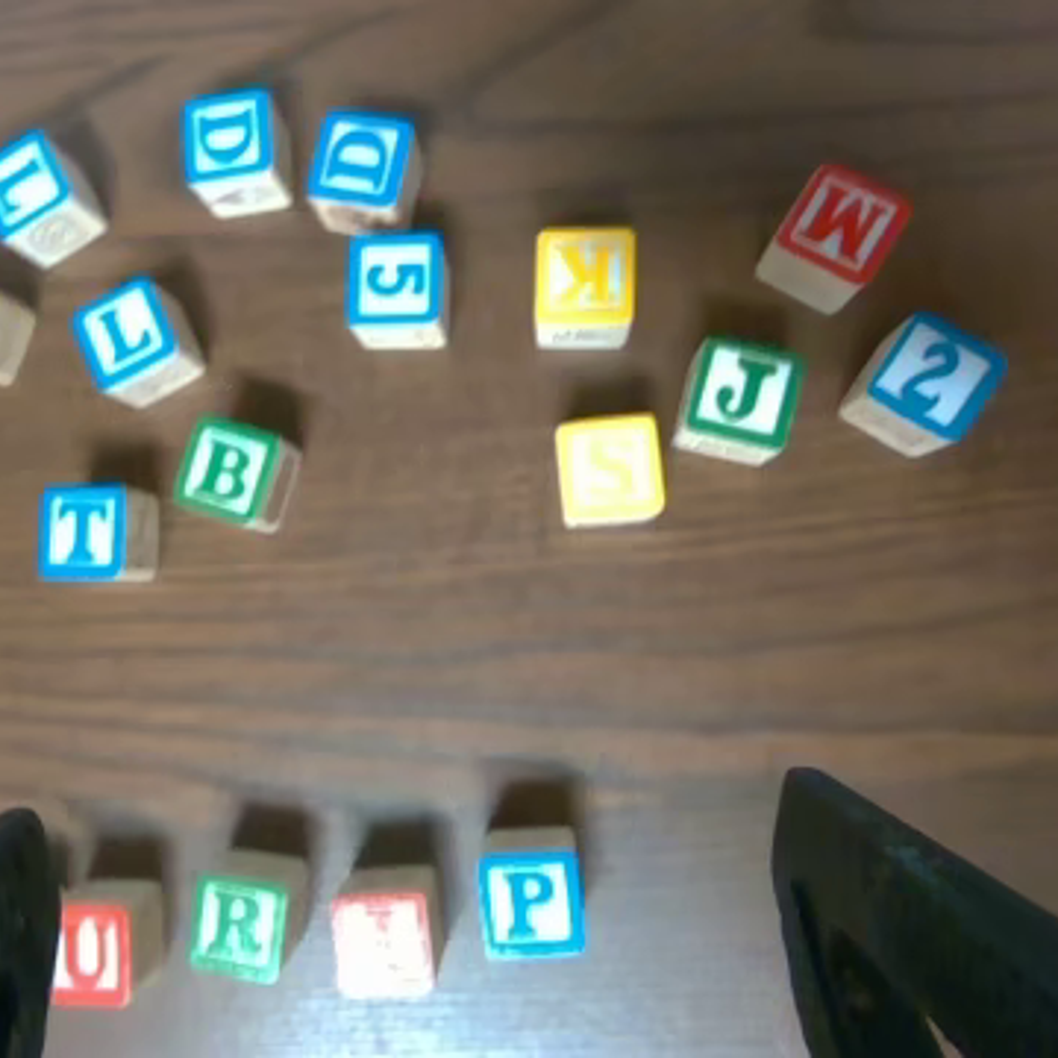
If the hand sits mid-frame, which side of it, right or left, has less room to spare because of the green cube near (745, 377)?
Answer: Right.
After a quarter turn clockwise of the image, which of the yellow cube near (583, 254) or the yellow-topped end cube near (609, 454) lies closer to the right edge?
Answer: The yellow cube.
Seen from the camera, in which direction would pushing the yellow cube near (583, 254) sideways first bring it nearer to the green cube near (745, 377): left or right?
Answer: Right.
